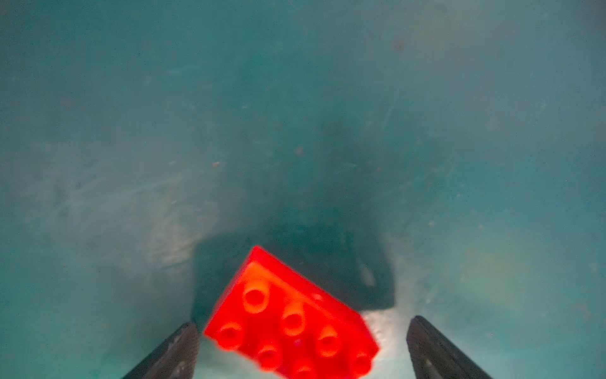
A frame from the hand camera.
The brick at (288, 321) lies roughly 0.6 inches from the fingertips.
